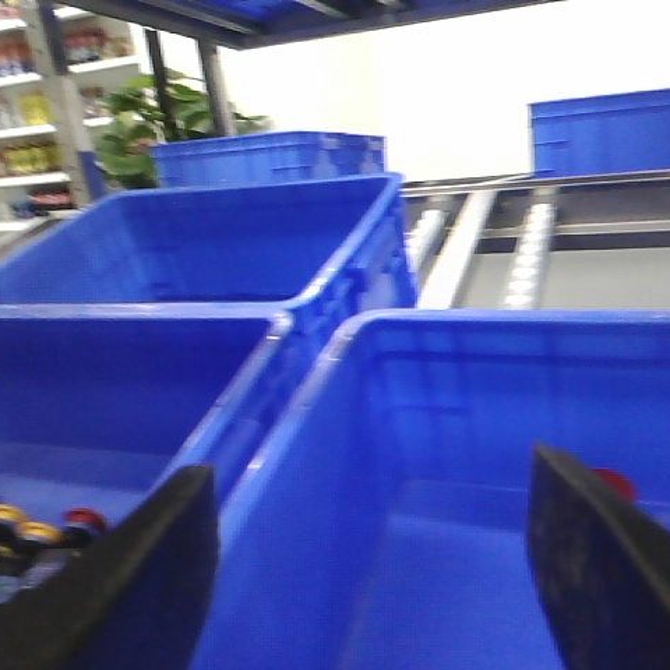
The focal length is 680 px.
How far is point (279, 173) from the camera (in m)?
1.523
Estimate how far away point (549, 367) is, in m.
0.460
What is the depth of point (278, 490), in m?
0.373
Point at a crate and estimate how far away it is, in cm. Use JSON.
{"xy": [267, 157], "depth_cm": 151.7}
